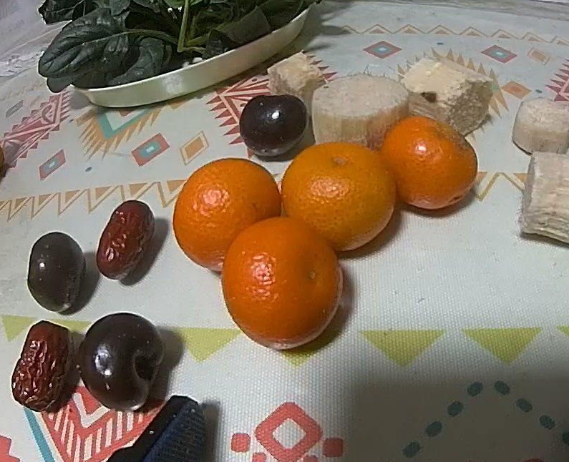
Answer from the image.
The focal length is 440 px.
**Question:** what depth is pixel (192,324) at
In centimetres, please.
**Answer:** 14.1cm

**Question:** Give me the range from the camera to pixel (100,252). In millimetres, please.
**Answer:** 151mm

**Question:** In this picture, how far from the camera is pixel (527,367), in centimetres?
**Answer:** 10.7cm

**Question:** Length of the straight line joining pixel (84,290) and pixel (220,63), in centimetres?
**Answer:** 13.8cm

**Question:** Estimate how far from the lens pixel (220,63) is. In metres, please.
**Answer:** 0.229m

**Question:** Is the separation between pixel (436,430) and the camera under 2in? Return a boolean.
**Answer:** false

